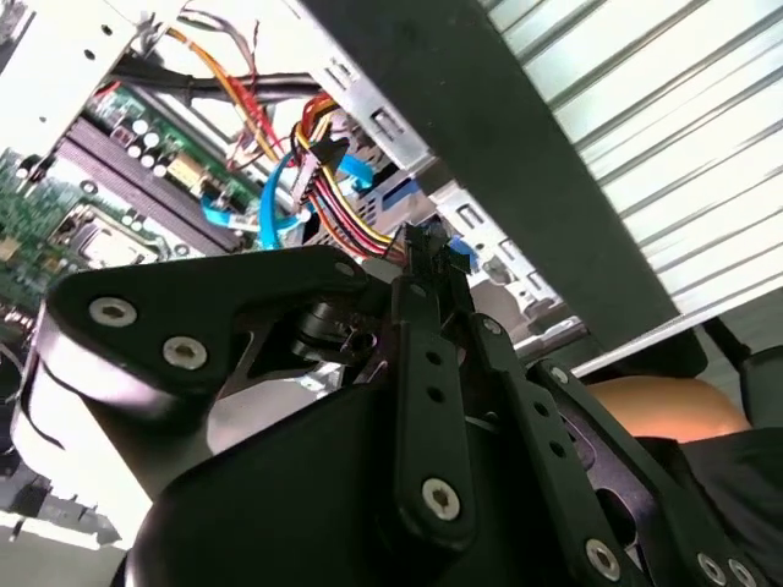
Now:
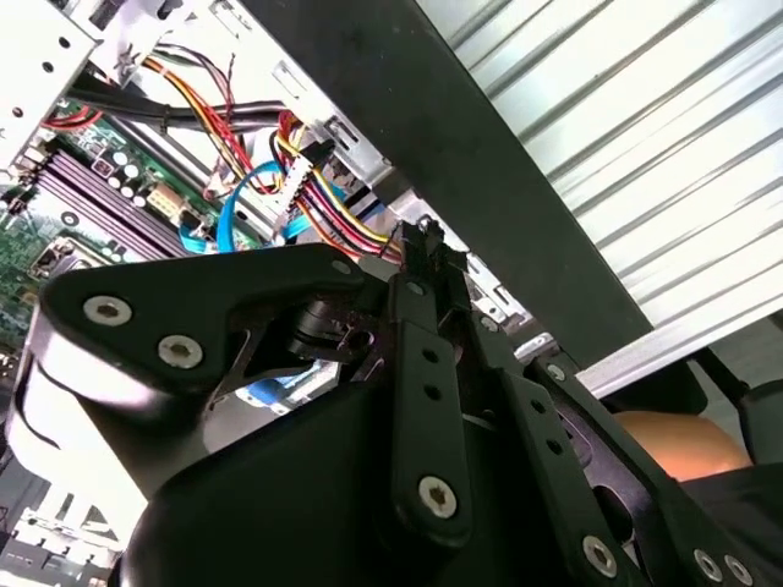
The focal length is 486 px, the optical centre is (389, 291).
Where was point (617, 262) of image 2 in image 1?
[639, 231]
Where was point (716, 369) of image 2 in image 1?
[718, 331]
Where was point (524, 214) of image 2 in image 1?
[565, 206]
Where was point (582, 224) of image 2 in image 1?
[608, 193]
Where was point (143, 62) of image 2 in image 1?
[167, 32]
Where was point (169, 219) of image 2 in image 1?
[189, 189]
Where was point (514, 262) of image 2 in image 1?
[550, 251]
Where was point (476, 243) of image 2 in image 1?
[512, 233]
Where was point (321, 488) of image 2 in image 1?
on the gripper
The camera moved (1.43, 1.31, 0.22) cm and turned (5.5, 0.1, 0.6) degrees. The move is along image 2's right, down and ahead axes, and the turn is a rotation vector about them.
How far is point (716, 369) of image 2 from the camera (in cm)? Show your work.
Match in image 1: (718, 331)
Lens distortion: small
Without the rotation = (718, 331) rotated by (-5.5, -0.1, -0.6) degrees = (721, 375)
Parallax in y = 375 - 369 = 6 px, too small to triangulate
Depth by eye ~ 90.8 cm
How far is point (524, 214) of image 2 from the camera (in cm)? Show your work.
Match in image 1: (565, 206)
Lens distortion: small
Without the rotation = (565, 206) rotated by (-5.5, -0.1, -0.6) degrees = (561, 252)
Parallax in y = 252 - 214 = 38 px
Pixels from centre = 252 - 291 = -39 px
Depth = (focal length * move down - pixels from centre * move ahead) / parallax = (486 * 1.31 - (-39) * 0.22) / 38 = (636.66 - (-8.58)) / 38 = 645.24 / 38 = 17.0 cm
